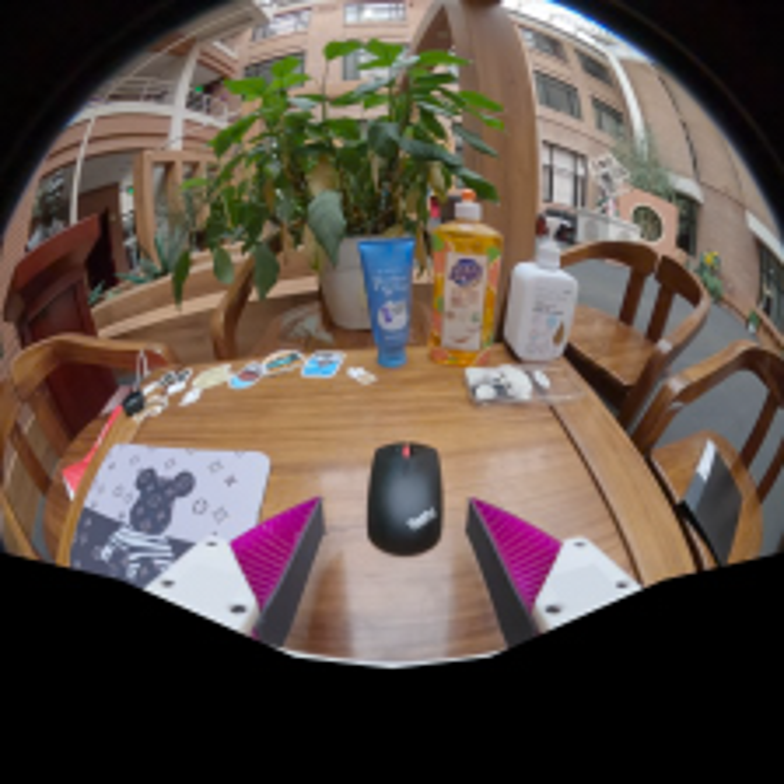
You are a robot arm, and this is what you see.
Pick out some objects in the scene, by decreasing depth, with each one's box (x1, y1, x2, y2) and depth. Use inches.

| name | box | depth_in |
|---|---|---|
| wooden chair | [210, 256, 430, 360] | 39.5 |
| wooden chair | [564, 242, 710, 427] | 27.1 |
| sticker | [262, 350, 304, 374] | 16.5 |
| sticker | [301, 350, 346, 378] | 15.8 |
| sticker | [228, 360, 266, 388] | 15.6 |
| sticker | [192, 364, 231, 388] | 15.4 |
| sticker | [346, 368, 378, 385] | 15.0 |
| clear plastic bag | [466, 364, 584, 406] | 13.3 |
| white pump bottle | [504, 217, 578, 360] | 13.2 |
| blue tube | [357, 238, 416, 368] | 12.7 |
| orange soap bottle | [427, 189, 504, 368] | 11.8 |
| black computer mouse | [368, 444, 441, 556] | 8.0 |

